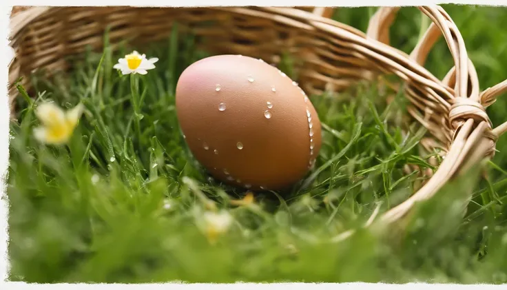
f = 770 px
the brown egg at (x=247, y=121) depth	29 cm
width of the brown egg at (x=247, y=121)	5 cm
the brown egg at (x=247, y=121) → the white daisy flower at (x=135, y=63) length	6 cm
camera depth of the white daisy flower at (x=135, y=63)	32 cm
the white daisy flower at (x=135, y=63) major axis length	2 cm
